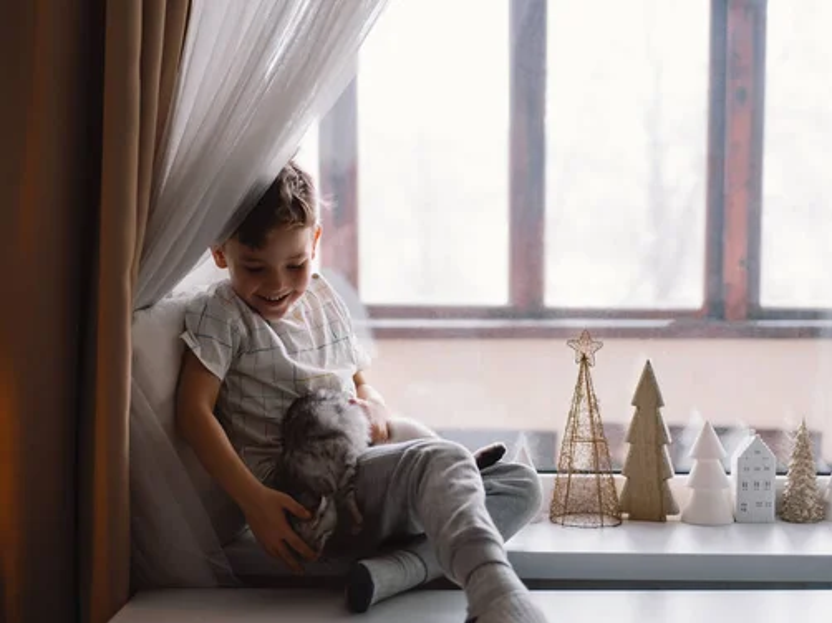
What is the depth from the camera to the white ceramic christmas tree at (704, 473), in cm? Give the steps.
Edge pixels: (707, 421), (707, 525)
Actual size parallel to the image plane ≈ 17.9 cm
Size in the image = 525 − 421 = 104 px
Focal length ≈ 1080 px
Distance = focal length × actual size ÷ size in the image = 1080 × 17.9 ÷ 104 = 185.9 cm
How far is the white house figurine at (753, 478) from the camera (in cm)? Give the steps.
Edge pixels: (754, 434), (753, 522)
Actual size parallel to the image plane ≈ 15.3 cm
Size in the image = √((754 − 753)² + (522 − 434)²) = 88 px
Distance = focal length × actual size ÷ size in the image = 1080 × 15.3 ÷ 88 = 187.8 cm
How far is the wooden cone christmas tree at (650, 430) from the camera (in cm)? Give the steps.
Edge pixels: (645, 361), (666, 520)
Actual size parallel to the image plane ≈ 27.7 cm
Size in the image = √((666 − 645)² + (520 − 361)²) = 160 px
Distance = focal length × actual size ÷ size in the image = 1080 × 27.7 ÷ 160 = 187.0 cm
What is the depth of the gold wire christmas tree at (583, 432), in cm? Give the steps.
Edge pixels: (585, 330), (585, 527)
Actual size parallel to the image plane ≈ 33.8 cm
Size in the image = 527 − 330 = 197 px
Distance = focal length × actual size ÷ size in the image = 1080 × 33.8 ÷ 197 = 185.3 cm
